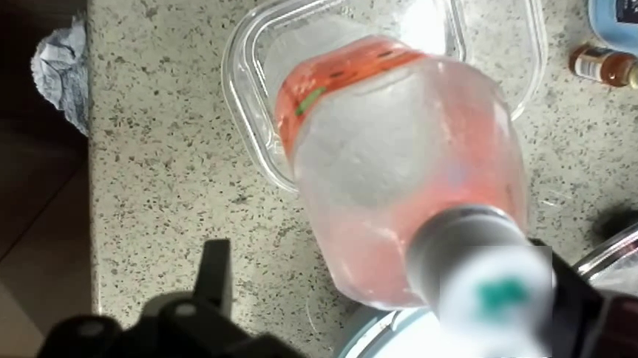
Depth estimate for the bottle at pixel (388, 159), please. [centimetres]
18 centimetres
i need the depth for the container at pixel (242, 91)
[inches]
16 inches
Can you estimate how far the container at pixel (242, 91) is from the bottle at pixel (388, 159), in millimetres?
258 millimetres
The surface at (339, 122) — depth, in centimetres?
19 centimetres
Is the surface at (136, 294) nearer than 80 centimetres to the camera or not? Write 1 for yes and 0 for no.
1
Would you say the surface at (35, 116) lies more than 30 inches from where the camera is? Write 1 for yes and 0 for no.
1
